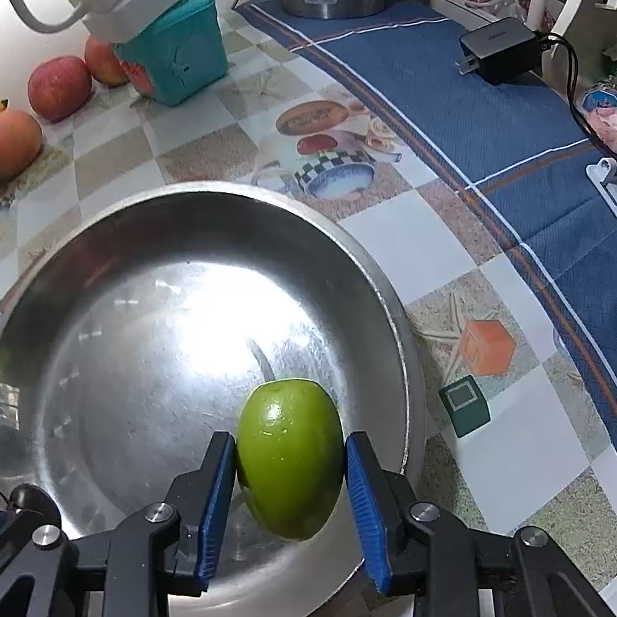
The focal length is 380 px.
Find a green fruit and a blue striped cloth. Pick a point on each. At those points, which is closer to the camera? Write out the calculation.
Green fruit: at (291, 457), depth ≈ 10.8 cm
Blue striped cloth: at (532, 182), depth ≈ 19.3 cm
Comparison: 10.8 < 19.3
Closer to the camera: green fruit
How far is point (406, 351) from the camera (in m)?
0.140
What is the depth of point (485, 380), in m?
0.162
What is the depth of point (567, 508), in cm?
13.4
